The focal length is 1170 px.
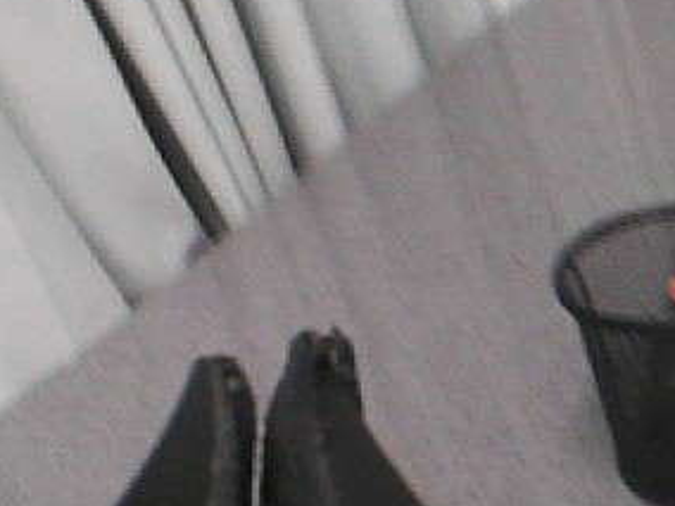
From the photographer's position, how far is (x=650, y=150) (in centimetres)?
79.3

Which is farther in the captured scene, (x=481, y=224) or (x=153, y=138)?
(x=153, y=138)

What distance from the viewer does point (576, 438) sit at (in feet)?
1.892

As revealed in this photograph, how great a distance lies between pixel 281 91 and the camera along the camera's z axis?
0.958 meters

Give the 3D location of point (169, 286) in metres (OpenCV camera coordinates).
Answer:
(-0.120, 0.024, 0.839)

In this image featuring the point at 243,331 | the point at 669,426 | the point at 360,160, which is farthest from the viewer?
the point at 360,160

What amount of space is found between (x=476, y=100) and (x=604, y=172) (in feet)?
0.630

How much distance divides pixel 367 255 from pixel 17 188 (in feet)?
0.765

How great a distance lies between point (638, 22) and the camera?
98.9 cm

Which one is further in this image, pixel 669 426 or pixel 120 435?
pixel 120 435

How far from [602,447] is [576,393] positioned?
0.044 meters

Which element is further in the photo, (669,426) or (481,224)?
(481,224)

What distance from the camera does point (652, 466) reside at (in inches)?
20.22

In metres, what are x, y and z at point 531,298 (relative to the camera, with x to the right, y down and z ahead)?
(0.110, 0.025, 0.689)

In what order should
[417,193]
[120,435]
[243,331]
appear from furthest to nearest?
[417,193]
[243,331]
[120,435]

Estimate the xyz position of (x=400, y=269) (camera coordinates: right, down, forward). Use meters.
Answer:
(0.040, 0.010, 0.760)

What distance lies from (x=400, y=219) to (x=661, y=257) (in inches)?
12.60

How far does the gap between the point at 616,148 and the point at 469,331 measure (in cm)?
21.0

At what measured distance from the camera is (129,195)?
857 millimetres

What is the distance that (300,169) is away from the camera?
993 millimetres

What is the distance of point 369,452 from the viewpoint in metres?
0.095

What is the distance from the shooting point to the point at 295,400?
0.338 ft

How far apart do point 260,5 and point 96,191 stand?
20.9 cm
